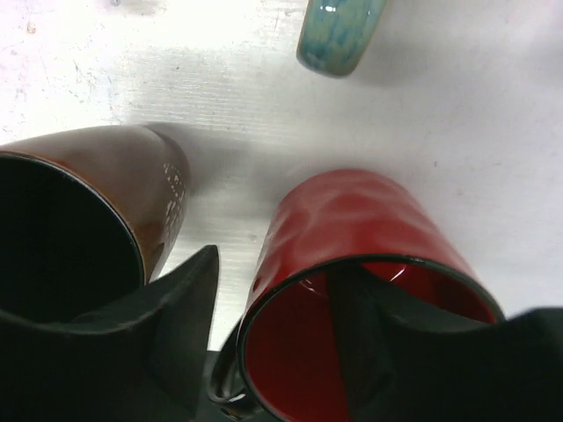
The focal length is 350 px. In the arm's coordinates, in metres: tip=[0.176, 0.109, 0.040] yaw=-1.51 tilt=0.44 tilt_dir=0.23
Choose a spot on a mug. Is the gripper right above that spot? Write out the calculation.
Mug: pixel (339, 26)
Where the gripper would land: (275, 252)
Gap right in the image ≈ 0.019 m
Gap up in the image ≈ 0.085 m
Image right, in the arm's axes = (cos(yaw), sin(yaw)) = (cos(-1.51), sin(-1.51)) = (0.061, -0.998)
Image up, in the arm's axes = (-sin(yaw), cos(yaw)) = (0.998, 0.061)
Move = gap right × image right + gap up × image up = 0.019 × (0.061, -0.998) + 0.085 × (0.998, 0.061) = (0.086, -0.014) m
Target = tip + move = (0.176, 0.109) + (0.086, -0.014) = (0.262, 0.095) m
Length of the move = √(0.086² + (-0.014)²) = 0.087 m
Lined up (within 0.02 m)? 0.087 ≥ 0.02, so no
